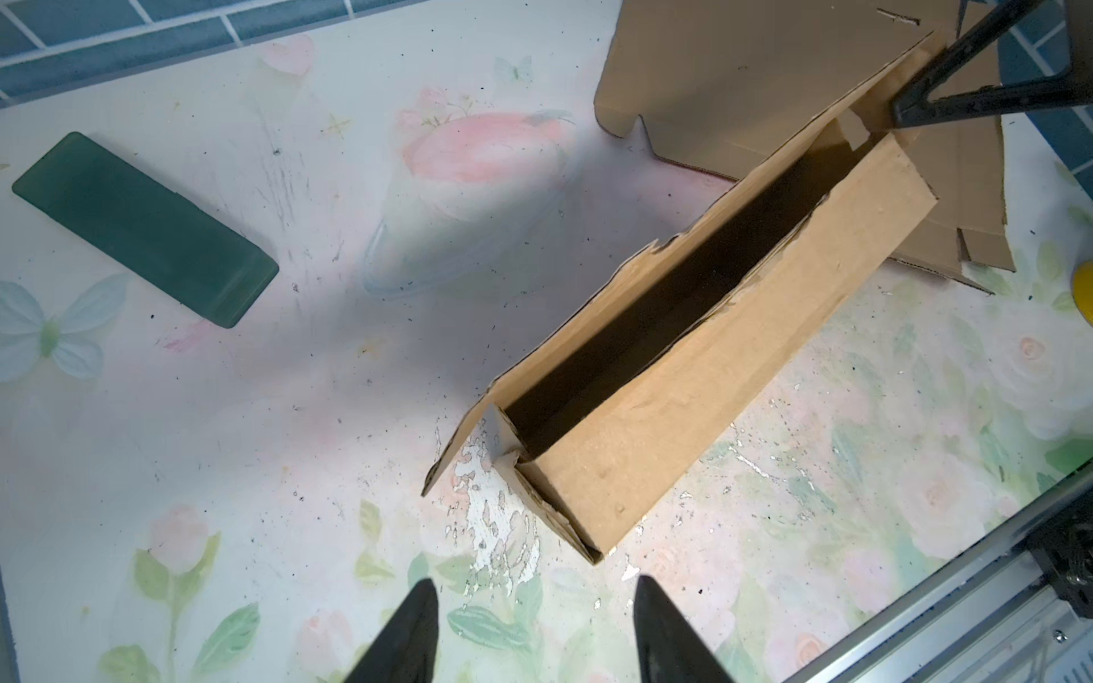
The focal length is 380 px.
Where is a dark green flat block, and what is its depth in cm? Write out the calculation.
Location: (148, 231)
Opposite edges: (122, 263), (170, 190)
Size in the image = √((170 - 122)² + (263 - 190)²) = 87 px
True size ≈ 6.8 cm
Depth = focal length × true size / size in the image = 380 × 6.8 / 87 = 29.7 cm
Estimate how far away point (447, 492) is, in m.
0.314
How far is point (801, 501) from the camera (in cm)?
33.9
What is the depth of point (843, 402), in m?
0.364
